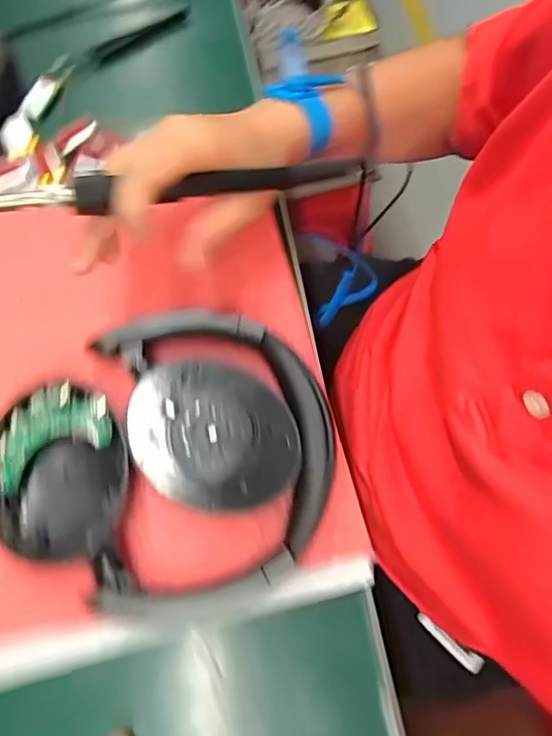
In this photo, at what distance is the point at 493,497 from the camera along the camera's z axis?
0.982ft

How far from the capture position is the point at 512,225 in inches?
10.99

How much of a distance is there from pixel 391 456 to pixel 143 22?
0.420 metres

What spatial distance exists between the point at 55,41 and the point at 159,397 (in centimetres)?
35.4

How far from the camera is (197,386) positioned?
0.986ft

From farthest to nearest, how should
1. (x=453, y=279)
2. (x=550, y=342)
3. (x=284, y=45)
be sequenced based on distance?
(x=284, y=45)
(x=453, y=279)
(x=550, y=342)

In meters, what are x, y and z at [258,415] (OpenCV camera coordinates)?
(-0.010, 0.023, 0.304)

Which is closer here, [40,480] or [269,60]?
[40,480]

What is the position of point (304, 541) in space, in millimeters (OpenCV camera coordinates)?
(13, 80, 286)

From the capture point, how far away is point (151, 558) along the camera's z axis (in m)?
0.295

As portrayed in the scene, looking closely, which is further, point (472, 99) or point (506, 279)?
point (472, 99)

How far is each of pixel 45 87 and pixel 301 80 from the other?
0.709 feet

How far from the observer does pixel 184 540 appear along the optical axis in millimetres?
300

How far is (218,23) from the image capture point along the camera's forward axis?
0.459m

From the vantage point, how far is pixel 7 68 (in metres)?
0.381

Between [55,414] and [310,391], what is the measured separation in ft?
0.449

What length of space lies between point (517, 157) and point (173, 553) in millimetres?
265

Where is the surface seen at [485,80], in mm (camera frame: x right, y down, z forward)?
(130, -177, 326)

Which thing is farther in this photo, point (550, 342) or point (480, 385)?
point (480, 385)

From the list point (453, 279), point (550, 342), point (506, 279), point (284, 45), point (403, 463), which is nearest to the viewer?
point (550, 342)

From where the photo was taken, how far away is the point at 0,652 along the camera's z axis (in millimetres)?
294

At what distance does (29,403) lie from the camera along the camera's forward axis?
12.13 inches

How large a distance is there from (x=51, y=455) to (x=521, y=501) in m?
0.232
